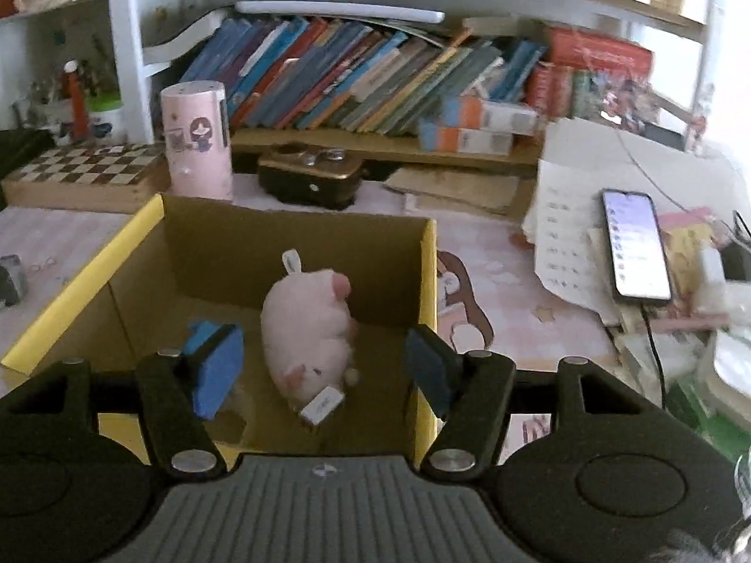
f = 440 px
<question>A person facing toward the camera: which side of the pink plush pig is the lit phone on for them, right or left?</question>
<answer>Left.</answer>
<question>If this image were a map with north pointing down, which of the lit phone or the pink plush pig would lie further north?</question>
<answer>The pink plush pig.</answer>
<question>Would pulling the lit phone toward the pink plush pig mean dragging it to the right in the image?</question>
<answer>No.</answer>
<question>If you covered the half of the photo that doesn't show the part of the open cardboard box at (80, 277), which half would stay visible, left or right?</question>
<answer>Left.</answer>
